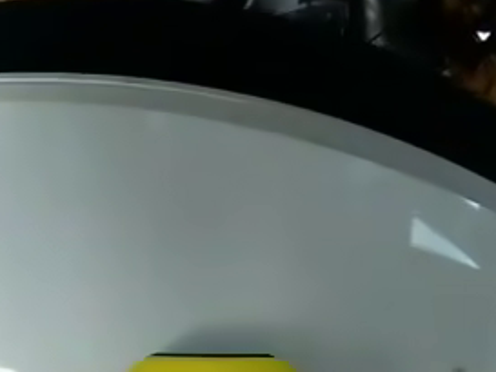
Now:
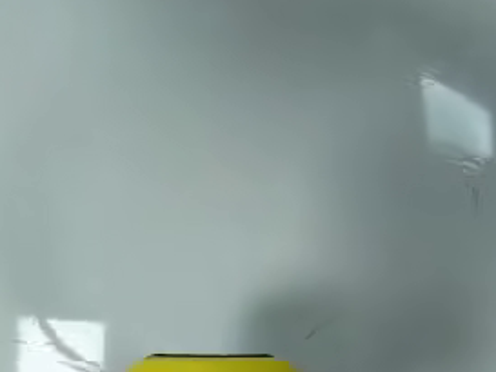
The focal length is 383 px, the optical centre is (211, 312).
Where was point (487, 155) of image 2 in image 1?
out of view
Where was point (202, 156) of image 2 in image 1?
out of view
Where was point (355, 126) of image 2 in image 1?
out of view
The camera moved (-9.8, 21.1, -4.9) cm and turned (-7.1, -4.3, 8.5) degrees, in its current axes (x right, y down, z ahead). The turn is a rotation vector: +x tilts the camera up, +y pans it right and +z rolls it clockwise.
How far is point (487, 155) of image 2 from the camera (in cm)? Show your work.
In image 1: out of view, so can't triangulate
Depth ≈ 18.4 cm
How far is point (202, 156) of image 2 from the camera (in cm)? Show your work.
In image 1: out of view, so can't triangulate
Depth ≈ 19.1 cm
